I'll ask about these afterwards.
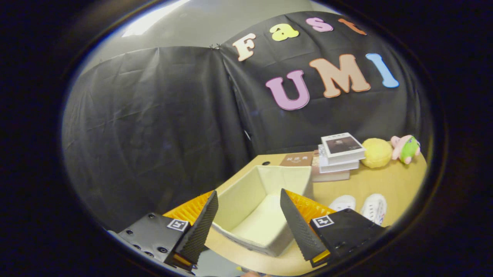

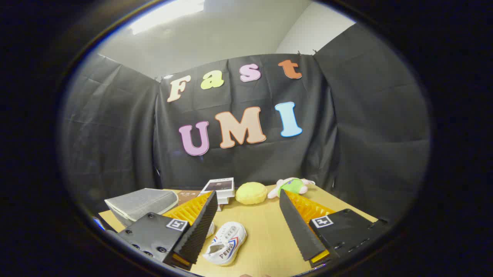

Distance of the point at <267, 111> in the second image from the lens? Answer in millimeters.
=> Close to 1075 millimeters.
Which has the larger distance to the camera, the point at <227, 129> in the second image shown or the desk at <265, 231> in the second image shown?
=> The farther one is the point at <227, 129> in the second image shown.
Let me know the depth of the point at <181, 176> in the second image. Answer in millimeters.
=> I'd say 1078 millimeters.
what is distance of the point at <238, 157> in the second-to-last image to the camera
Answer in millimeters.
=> The point at <238, 157> in the second-to-last image sits about 1062 millimeters away.
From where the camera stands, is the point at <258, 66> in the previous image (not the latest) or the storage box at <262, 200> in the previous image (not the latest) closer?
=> It looks like the storage box at <262, 200> in the previous image (not the latest) is nearer.
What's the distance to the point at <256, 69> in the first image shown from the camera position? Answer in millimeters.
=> The depth is 991 millimeters.
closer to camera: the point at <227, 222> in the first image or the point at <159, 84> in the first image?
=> The nearer one is the point at <227, 222> in the first image.
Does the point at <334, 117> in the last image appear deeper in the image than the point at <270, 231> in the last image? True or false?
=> True.
